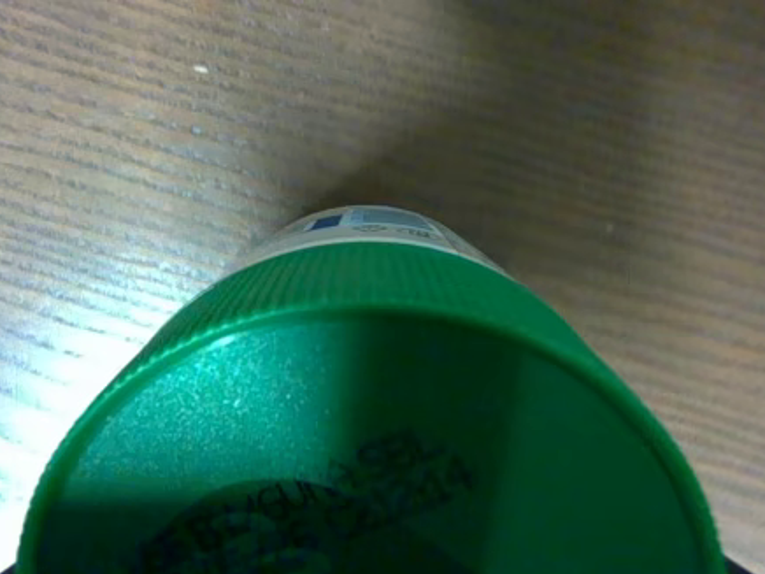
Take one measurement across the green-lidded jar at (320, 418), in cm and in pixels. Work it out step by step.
Physical span ~ 6.0 cm
Opposite edges: (79, 418), (653, 418)
Span in pixels = 653 - 79 = 574 px
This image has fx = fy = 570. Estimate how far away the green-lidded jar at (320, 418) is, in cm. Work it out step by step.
Depth = focal length * physical span / span in pixels = 570 * 6.0 / 574 = 6.0 cm
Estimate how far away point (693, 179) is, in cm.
14.2
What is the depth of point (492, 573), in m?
0.061
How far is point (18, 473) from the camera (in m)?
0.143
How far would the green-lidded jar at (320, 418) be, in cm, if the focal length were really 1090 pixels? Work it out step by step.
Depth = focal length * physical span / span in pixels = 1090 * 6.0 / 574 = 11.4 cm
